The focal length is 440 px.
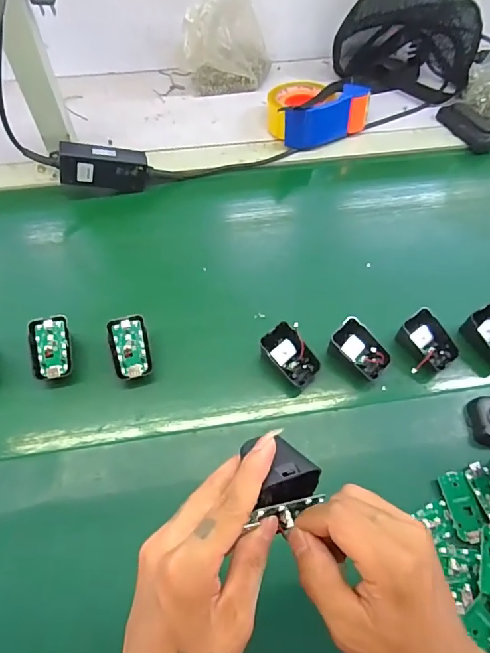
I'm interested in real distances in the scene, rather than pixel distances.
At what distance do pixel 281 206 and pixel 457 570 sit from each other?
50.8 cm

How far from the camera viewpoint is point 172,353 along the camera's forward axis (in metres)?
0.738

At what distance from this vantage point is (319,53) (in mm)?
849

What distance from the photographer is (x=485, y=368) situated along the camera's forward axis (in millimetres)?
521

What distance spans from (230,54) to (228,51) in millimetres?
21

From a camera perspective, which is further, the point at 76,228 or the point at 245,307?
the point at 245,307

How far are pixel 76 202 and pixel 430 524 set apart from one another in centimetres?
62.3

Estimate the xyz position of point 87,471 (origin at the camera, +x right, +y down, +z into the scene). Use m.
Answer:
(-0.155, 0.143, 0.431)

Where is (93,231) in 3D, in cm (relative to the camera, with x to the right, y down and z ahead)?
(-23.5, -14.8, 67.8)

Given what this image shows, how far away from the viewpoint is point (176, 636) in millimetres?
214

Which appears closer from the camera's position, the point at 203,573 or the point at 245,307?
the point at 203,573

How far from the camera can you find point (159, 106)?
0.761 metres

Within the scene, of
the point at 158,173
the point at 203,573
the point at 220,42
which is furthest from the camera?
the point at 220,42

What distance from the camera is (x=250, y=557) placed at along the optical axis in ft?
0.817

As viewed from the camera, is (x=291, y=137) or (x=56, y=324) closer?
(x=56, y=324)

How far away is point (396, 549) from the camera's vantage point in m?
0.232

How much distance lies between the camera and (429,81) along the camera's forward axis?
0.813 metres

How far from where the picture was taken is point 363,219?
0.653 metres

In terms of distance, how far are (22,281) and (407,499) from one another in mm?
579

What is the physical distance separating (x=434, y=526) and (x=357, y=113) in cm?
59.1

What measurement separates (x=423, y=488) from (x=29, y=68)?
65.2cm

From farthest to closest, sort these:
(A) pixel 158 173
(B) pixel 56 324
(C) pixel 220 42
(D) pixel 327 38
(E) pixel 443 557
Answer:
(D) pixel 327 38, (C) pixel 220 42, (A) pixel 158 173, (B) pixel 56 324, (E) pixel 443 557

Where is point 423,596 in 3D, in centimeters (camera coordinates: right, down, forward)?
(9.2, 14.0, 22.5)
